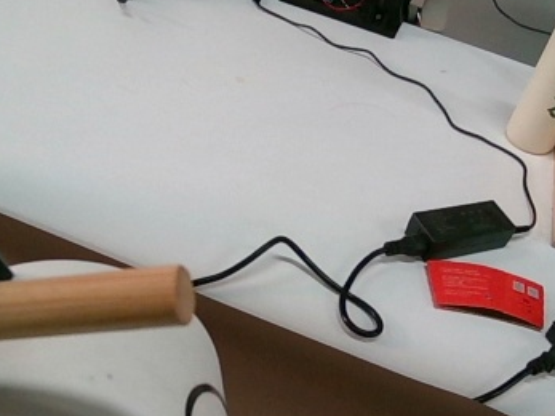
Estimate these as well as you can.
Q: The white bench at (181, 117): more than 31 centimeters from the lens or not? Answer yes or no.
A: Yes.
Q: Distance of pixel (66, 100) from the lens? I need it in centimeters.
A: Roughly 71.3 centimeters.
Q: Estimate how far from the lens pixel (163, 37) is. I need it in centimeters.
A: Roughly 85.6 centimeters.
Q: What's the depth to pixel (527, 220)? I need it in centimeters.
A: 70.1 centimeters, roughly.
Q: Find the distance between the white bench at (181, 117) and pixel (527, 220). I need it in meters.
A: Roughly 0.415 meters in a straight line.
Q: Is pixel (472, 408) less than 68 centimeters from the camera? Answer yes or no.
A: Yes.
